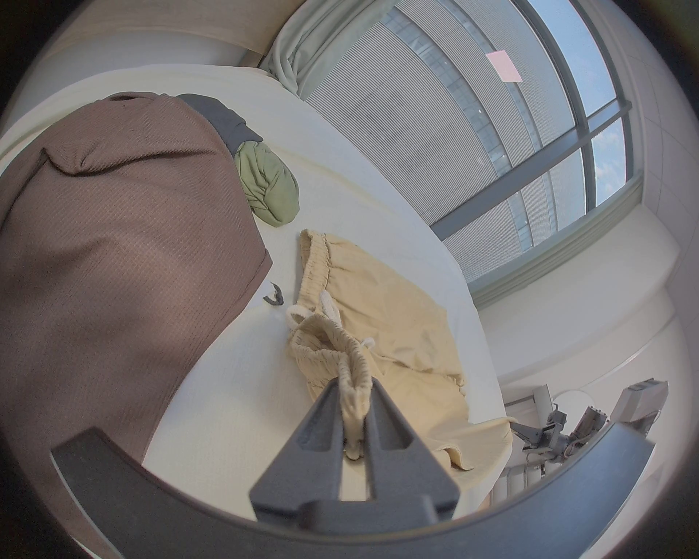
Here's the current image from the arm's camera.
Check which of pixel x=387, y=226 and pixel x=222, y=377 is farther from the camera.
Pixel x=387, y=226
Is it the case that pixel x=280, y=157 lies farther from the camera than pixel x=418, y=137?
No
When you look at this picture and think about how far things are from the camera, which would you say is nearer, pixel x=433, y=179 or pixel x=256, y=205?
Pixel x=256, y=205
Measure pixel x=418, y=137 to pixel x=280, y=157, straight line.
Approximately 1122 mm
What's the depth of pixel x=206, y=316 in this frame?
Approximately 118 mm
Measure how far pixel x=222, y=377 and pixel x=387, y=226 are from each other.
Approximately 511 mm
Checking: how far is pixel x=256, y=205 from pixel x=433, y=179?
Approximately 1366 mm
